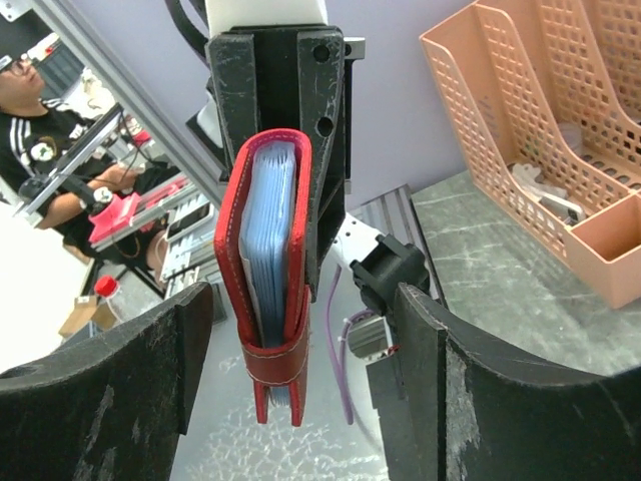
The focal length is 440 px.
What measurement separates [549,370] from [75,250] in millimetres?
1729

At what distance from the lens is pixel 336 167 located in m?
0.232

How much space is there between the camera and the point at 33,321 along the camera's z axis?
264.1 centimetres

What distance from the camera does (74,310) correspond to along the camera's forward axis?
2.763 m

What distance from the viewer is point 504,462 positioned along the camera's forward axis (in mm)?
63

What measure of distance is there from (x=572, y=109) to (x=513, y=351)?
2.288 feet

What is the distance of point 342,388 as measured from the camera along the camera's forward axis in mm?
598

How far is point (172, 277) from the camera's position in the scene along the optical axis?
1043 millimetres

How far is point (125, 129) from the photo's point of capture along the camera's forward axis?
927mm

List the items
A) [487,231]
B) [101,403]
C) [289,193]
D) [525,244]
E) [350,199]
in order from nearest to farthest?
[101,403]
[289,193]
[525,244]
[487,231]
[350,199]

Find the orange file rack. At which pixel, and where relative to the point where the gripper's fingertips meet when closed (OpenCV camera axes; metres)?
[589,140], offset (0.410, -0.168, 0.499)

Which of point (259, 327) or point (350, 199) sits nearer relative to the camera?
point (259, 327)

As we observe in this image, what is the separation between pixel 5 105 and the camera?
136.4 centimetres

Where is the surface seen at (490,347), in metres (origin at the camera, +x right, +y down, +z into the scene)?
(0.034, 0.021, 0.087)

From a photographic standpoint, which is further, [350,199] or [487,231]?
[350,199]

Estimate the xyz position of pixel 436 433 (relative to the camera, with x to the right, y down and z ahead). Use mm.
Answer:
(25, 42, 95)

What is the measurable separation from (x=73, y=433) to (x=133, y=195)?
146.2cm

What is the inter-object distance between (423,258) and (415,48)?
0.332 metres
